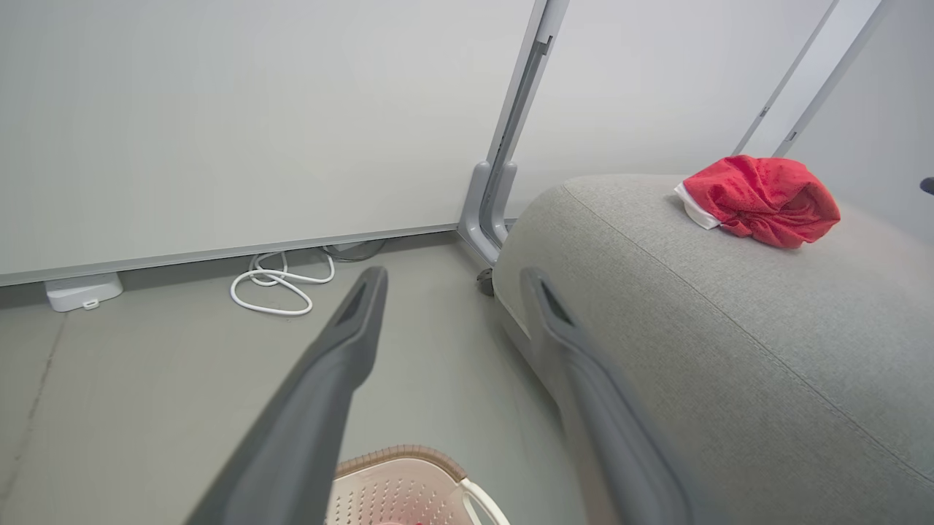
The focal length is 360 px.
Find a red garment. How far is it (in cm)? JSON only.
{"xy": [759, 200], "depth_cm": 41.6}
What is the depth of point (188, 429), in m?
0.446
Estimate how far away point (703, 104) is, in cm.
101.8
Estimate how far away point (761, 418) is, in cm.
30.6
